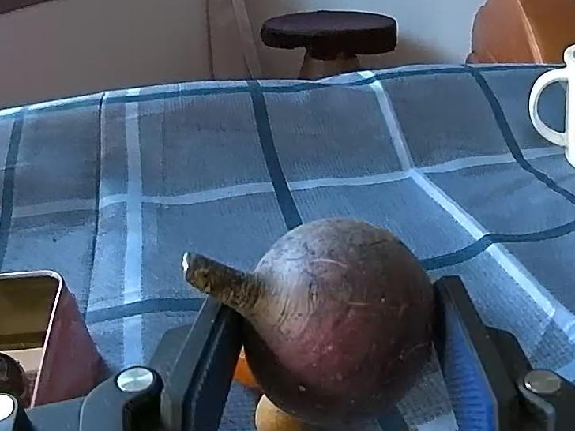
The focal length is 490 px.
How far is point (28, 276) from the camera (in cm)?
18.6
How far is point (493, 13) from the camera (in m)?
1.663
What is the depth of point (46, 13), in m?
1.301
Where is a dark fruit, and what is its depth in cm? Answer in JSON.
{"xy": [336, 306], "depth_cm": 9.6}
